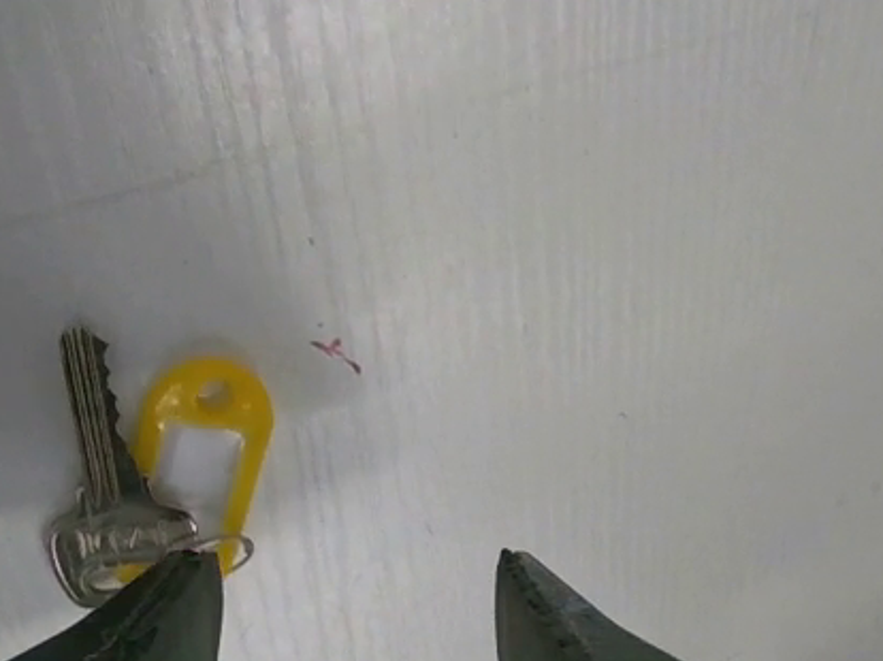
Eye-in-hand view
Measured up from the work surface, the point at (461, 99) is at 0 mm.
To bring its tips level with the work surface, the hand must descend 31 mm.
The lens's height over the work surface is 138 mm.
